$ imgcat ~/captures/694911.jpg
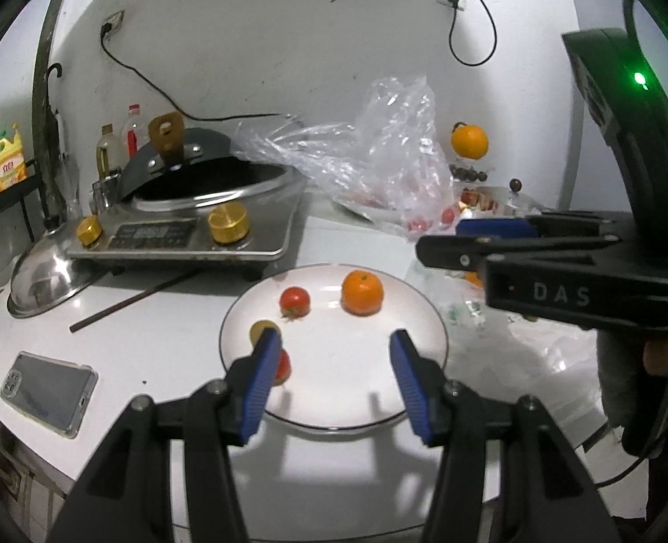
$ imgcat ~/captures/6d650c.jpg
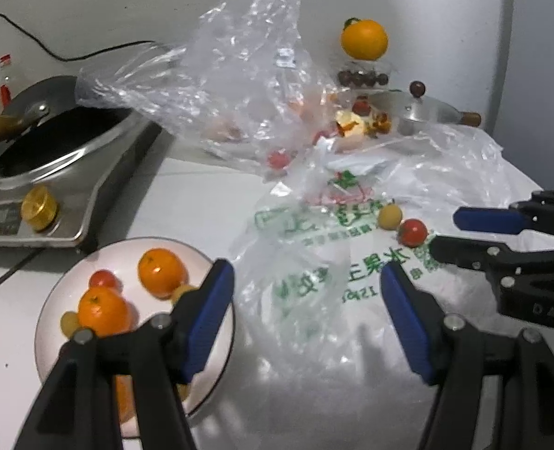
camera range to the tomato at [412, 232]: 25.0 centimeters
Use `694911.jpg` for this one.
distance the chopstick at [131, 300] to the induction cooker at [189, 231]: 11.7 centimeters
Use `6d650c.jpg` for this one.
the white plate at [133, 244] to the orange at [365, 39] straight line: 52.1 centimeters
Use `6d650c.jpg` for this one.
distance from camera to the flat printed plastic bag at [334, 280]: 23.8 centimeters
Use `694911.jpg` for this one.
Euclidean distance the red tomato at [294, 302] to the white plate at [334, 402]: 9.6 centimeters
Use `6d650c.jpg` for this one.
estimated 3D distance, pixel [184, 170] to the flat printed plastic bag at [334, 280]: 27.7 centimeters
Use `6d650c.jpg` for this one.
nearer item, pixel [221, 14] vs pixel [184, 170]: pixel [221, 14]
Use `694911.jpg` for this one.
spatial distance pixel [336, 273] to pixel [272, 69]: 57.5 centimeters
